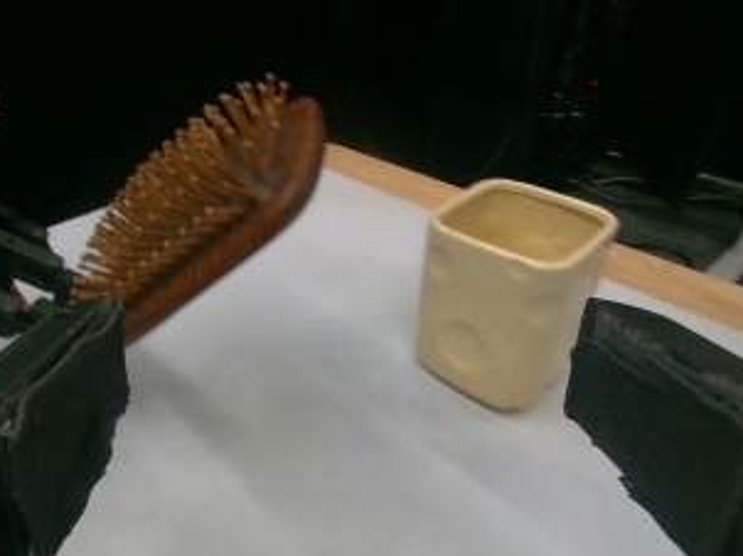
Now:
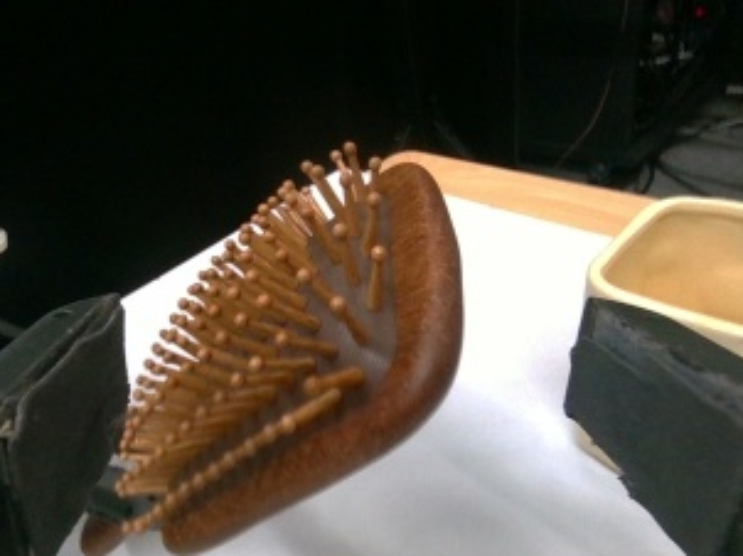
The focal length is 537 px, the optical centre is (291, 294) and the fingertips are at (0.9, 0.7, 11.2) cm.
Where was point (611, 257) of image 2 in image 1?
[447, 208]
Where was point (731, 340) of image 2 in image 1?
[503, 261]
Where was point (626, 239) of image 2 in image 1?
[460, 200]
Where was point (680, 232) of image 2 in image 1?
[501, 207]
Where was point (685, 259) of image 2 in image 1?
[504, 229]
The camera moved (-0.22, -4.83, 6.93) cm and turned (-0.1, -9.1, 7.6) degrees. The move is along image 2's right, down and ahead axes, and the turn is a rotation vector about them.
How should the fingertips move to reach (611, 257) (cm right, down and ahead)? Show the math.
Match in image 1: (447, 208)
Lens distortion: small
With the camera's turn undone = (447, 208) rotated by (0.1, 9.1, -7.6) degrees = (531, 175)
Parallax in y = 175 - 257 = -82 px
Pixels from centre = 175 - 294 = -119 px
Depth = (focal length * move down - pixels from centre * move ahead) / parallax = (537 * (-4.83) - (-119) * 6.93) / (-82) = (-2593.71 - (-824.67)) / (-82) = -1769.04 / (-82) = 21.6 cm
Right of the camera = (x - centre x) * depth / focal length = (611 - 291) * 21.6 / 537 = 12.9 cm
Down from the camera = (y - centre y) * depth / focal length = (257 - 294) * 21.6 / 537 = -1.5 cm
Offset = (right, down, depth) - fingertips = (12.9, -1.5, 21.6) - (0.9, 0.7, 11.2) = (12.0, -2.2, 10.4) cm
Between the fingers? no
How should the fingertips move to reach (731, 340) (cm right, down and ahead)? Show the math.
Match in image 1: (503, 261)
Lens distortion: small
With the camera's turn undone = (503, 261) rotated by (0.1, 9.1, -7.6) degrees = (602, 221)
Parallax in x = 602 - 731 = -129 px
Pixels from centre = 602 - 291 = 311 px
Depth = (focal length * move right - pixels from centre * move ahead) / parallax = (537 * (-0.22) - 311 * 6.93) / (-129) = (-118.14 - 2155.23) / (-129) = -2273.37 / (-129) = 17.6 cm
Right of the camera ≈ 14.6 cm
Down from the camera ≈ 1.5 cm
Offset = (right, down, depth) - fingertips = (14.6, 1.5, 17.6) - (0.9, 0.7, 11.2) = (13.7, 0.8, 6.4) cm
Between the fingers? no
